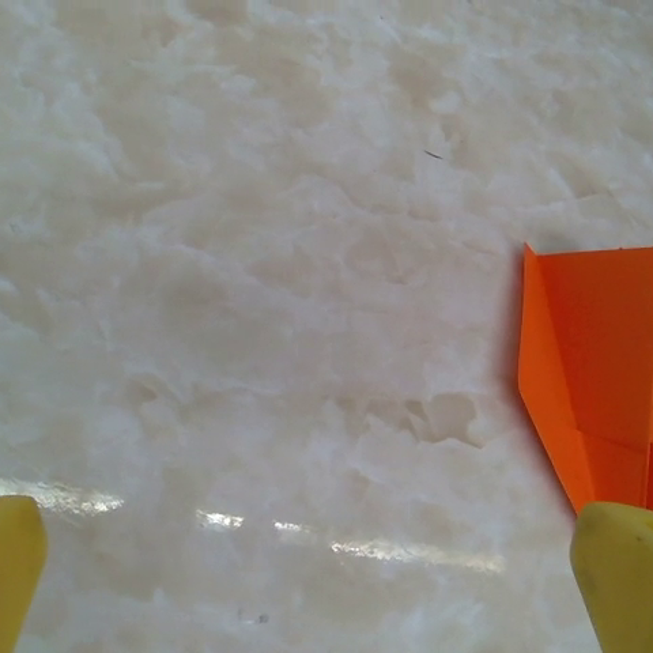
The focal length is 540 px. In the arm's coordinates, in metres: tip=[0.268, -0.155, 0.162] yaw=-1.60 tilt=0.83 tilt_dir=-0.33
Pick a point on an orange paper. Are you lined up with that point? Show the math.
Orange paper: pixel (615, 384)
Where the gripper would land, going straight down: (201, 518)
Error right in the image: about 0.207 m
Error up in the image: about 0.067 m
Image right, in the arm's axes = (cos(yaw), sin(yaw)) = (cos(-1.60), sin(-1.60)) = (-0.029, -1.000)
Image up, in the arm's axes = (-sin(yaw), cos(yaw)) = (1.000, -0.029)
Move = error right * image right + error up * image up = 0.207 * (-0.029, -1.000) + 0.067 * (1.000, -0.029) = (0.061, -0.209) m
Goal = tip + move = (0.268, -0.155) + (0.061, -0.209) = (0.329, -0.364) m
Length of the move = sqrt(0.061^2 + (-0.209)^2) = 0.218 m
Lined up (within 0.02 m)? 0.218 >= 0.02, so no
